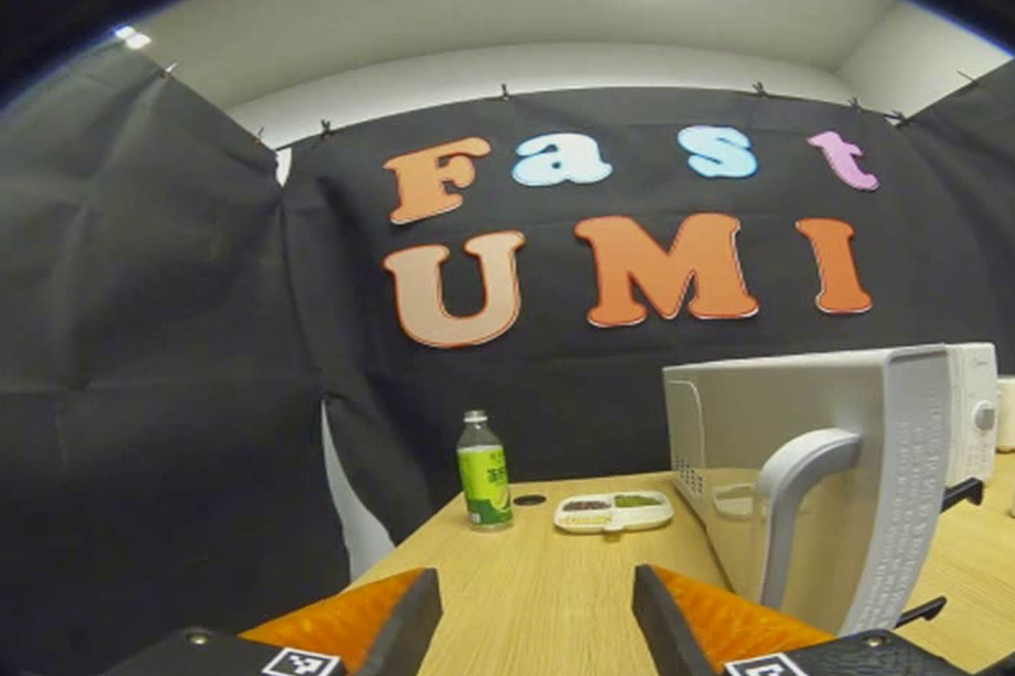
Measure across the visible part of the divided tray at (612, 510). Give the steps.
Real size ≈ 16.2 cm
Opposite edges: (553, 517), (672, 508)
Size in the image = √((672 - 553)² + (517 - 508)²) = 119 px
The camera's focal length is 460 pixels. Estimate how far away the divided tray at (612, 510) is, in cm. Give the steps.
Distance from the camera = focal length × real size / size in the image = 460 × 16.2 / 119 = 62.6 cm
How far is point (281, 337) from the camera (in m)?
0.914
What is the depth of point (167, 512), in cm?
53.9
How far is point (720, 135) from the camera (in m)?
0.910
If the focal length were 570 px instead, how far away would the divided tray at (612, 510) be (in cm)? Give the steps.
Distance from the camera = focal length × real size / size in the image = 570 × 16.2 / 119 = 77.6 cm
